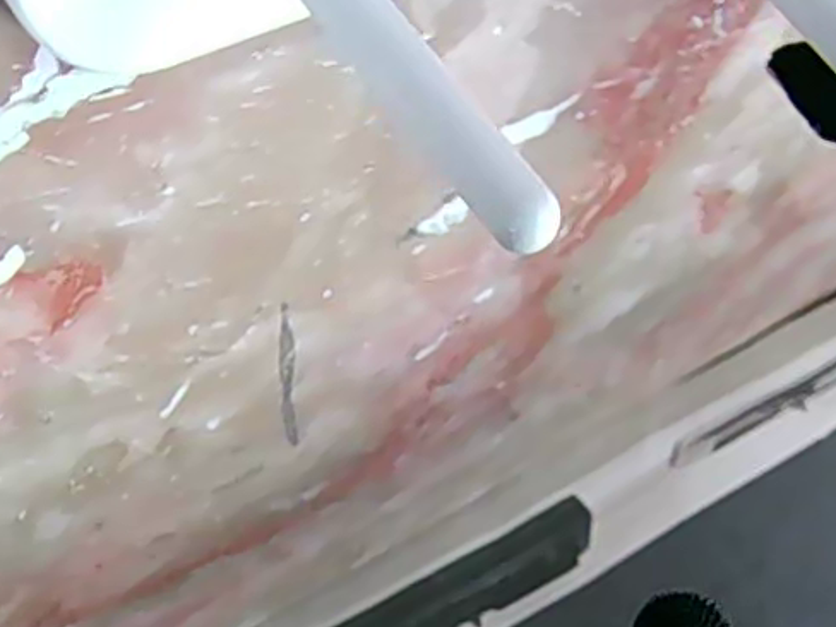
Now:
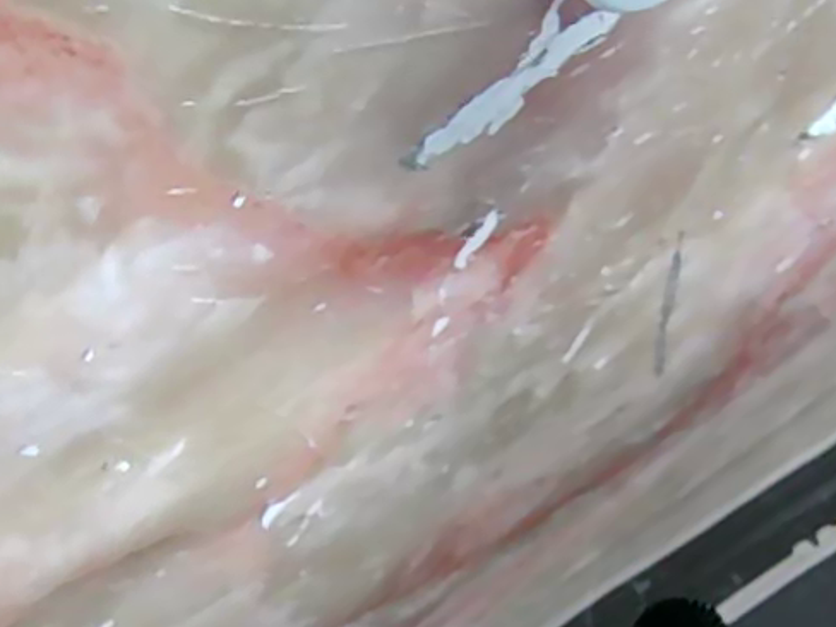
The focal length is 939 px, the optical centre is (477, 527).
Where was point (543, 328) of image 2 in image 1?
[122, 378]
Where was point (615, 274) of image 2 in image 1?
[208, 335]
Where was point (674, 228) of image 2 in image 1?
[273, 298]
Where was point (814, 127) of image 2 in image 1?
[423, 225]
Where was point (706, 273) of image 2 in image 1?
[329, 348]
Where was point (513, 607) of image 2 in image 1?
out of view
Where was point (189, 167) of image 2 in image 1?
out of view
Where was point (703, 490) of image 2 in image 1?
[377, 564]
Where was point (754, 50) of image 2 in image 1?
[328, 137]
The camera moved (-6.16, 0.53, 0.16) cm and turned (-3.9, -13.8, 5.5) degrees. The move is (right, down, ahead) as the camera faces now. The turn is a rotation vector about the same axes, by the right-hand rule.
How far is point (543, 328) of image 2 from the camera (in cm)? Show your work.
In image 1: (122, 378)
Lens distortion: small
Corrected for the turn = (122, 378) rotated by (3.9, 13.8, -5.5) degrees = (346, 345)
Parallax in x = 346 - 543 = -197 px
Pixels from centre = 346 - 477 = -131 px
Depth = (focal length · move right - pixels from centre · move ahead) / parallax = (939 · (-6.16) - (-131) · 0.16) / (-197) = (-5784.24 - (-20.96)) / (-197) = -5763.28 / (-197) = 29.3 cm
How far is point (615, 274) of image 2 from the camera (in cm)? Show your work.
In image 1: (208, 335)
Lens distortion: small
Corrected for the turn = (208, 335) rotated by (3.9, 13.8, -5.5) degrees = (419, 292)
Parallax in x = 419 - 615 = -196 px
Pixels from centre = 419 - 477 = -58 px
Depth = (focal length · move right - pixels from centre · move ahead) / parallax = (939 · (-6.16) - (-58) · 0.16) / (-196) = (-5784.24 - (-9.28)) / (-196) = -5774.96 / (-196) = 29.5 cm
